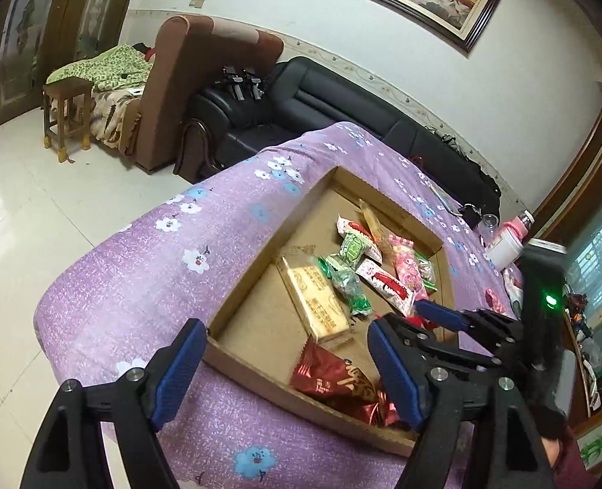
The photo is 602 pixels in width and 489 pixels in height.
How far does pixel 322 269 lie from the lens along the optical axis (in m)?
0.23

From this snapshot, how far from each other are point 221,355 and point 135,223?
0.437ft

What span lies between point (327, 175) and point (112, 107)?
1498 mm

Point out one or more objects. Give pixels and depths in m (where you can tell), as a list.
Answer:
- cardboard tray (248, 293)
- dark red foil snack (333, 378): 0.133 m

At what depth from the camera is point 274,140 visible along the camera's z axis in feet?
4.19

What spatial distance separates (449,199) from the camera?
0.71 meters

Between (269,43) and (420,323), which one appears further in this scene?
(269,43)

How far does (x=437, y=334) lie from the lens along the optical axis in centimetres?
23.5

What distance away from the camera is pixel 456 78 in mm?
1247

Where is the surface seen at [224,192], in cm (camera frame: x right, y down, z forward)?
(-7.6, -5.2, 24.5)

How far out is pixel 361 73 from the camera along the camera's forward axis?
4.809 feet

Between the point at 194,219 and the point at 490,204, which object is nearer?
the point at 194,219

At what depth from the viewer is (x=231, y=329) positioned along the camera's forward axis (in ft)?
0.53

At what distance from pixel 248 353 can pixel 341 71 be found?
1.91m

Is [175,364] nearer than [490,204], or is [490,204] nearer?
[175,364]

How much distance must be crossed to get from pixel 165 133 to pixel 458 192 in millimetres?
1839

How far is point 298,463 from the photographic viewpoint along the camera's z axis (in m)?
0.11

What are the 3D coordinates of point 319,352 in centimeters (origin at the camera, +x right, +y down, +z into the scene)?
(1.2, 6.5, 14.5)
